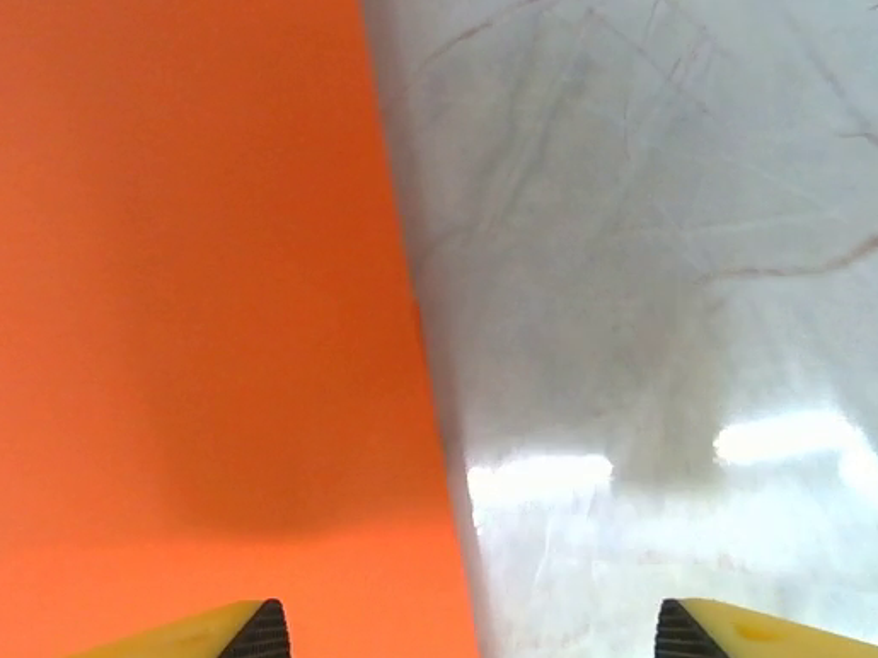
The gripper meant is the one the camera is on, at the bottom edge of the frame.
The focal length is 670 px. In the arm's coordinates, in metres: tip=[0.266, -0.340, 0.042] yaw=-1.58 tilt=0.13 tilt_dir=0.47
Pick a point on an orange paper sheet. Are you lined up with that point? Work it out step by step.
Orange paper sheet: at (179, 404)
Spot straight below the gripper: (478, 530)
Gap right in the picture ≈ -0.051 m
Gap up in the picture ≈ 0.023 m
Picture right, in the arm's axes = (cos(yaw), sin(yaw)) = (cos(-1.58), sin(-1.58)) = (-0.009, -1.000)
Picture up, in the arm's axes = (-sin(yaw), cos(yaw)) = (1.000, -0.009)
Move = gap right · picture right + gap up · picture up = -0.051 · (-0.009, -1.000) + 0.023 · (1.000, -0.009) = (0.023, 0.051) m
Target = tip + move = (0.266, -0.340) + (0.023, 0.051) = (0.289, -0.289) m
Distance to move = √(0.023² + 0.051²) = 0.056 m
Lined up (within 0.02 m)? 0.056 ≥ 0.02, so no
